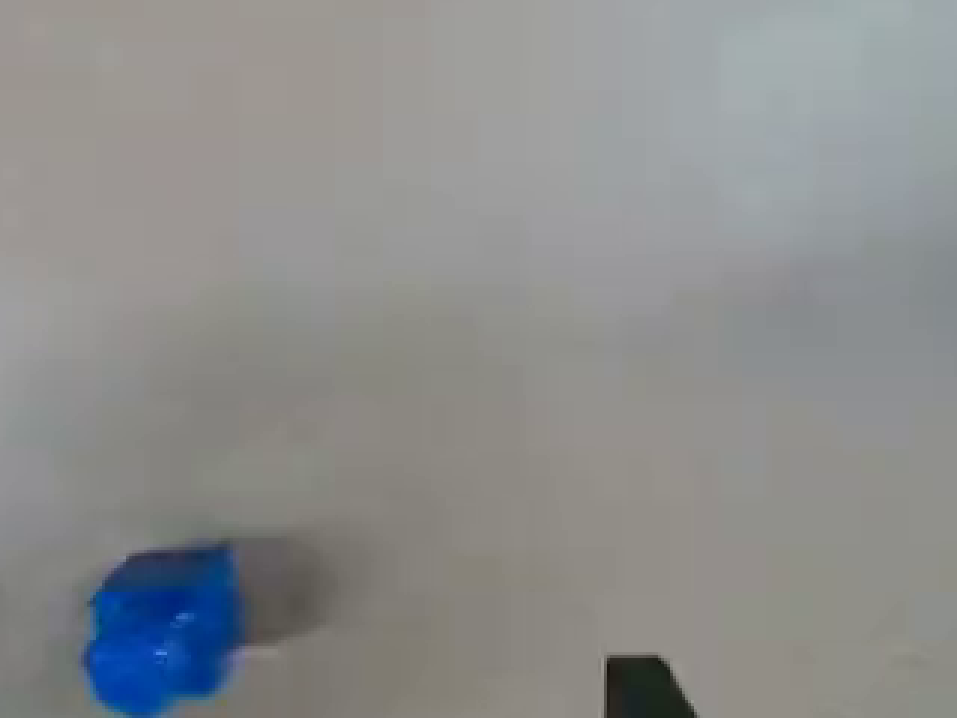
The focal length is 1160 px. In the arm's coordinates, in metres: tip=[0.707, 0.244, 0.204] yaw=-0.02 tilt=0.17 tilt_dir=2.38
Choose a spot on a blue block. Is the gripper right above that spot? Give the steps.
Blue block: pixel (165, 614)
Where the gripper would land: (397, 443)
Gap right in the image ~ -0.061 m
Gap up in the image ~ -0.042 m
Image right, in the arm's axes = (cos(yaw), sin(yaw)) = (cos(-0.02), sin(-0.02)) = (1.000, -0.020)
Image up, in the arm's axes = (-sin(yaw), cos(yaw)) = (0.020, 1.000)
Move = gap right * image right + gap up * image up = -0.061 * (1.000, -0.020) + (-0.042) * (0.020, 1.000) = (-0.062, -0.041) m
New position = tip + move = (0.707, 0.244) + (-0.062, -0.041) = (0.645, 0.203) m
Length of the move = sqrt((-0.062)**2 + (-0.041)**2) = 0.074 m
Lined up (within 0.02 m)? 0.074 >= 0.02, so no
